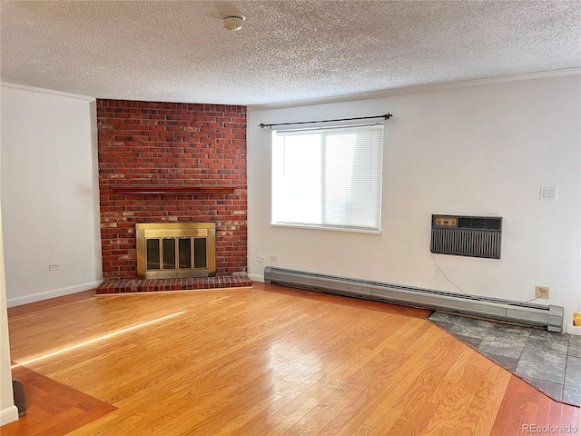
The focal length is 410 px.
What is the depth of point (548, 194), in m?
3.699
